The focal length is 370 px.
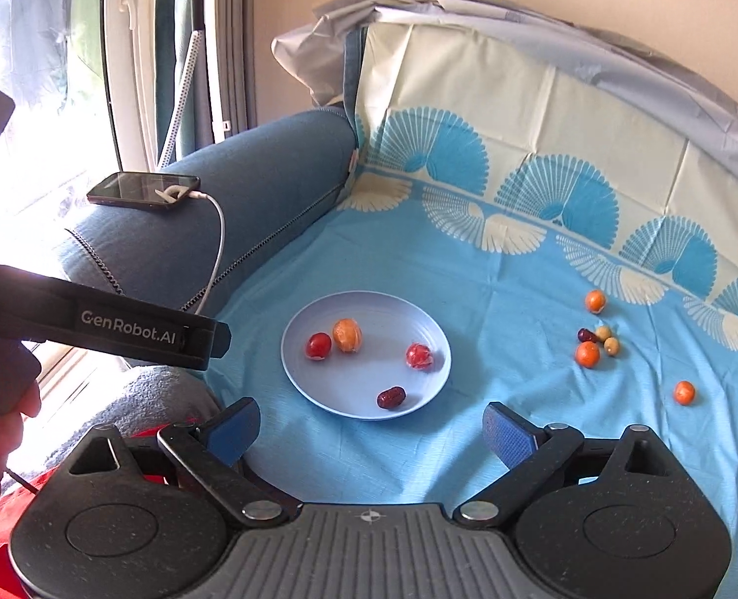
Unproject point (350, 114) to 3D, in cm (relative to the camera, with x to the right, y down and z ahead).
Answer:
(-4.2, -41.2, 74.7)

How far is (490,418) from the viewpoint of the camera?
0.12m

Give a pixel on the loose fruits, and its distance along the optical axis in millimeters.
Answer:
(590,347), 444 millimeters

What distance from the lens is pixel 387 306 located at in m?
0.49

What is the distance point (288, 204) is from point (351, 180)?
0.23 meters

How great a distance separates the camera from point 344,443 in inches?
13.66

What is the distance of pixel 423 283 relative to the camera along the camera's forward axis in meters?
0.56

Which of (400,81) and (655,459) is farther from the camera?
(400,81)

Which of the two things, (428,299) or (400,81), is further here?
(400,81)

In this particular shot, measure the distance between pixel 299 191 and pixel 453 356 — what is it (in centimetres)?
37.7

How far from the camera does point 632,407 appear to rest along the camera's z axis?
39.3cm

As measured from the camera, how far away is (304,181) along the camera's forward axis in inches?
24.29

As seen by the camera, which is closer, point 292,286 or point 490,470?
point 490,470

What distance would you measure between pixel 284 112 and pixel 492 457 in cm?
111.4

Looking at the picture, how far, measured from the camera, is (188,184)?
413mm

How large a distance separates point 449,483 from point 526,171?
0.61 m

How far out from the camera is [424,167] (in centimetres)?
74.2

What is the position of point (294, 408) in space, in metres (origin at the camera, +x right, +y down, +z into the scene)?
(-0.078, 0.113, 0.369)
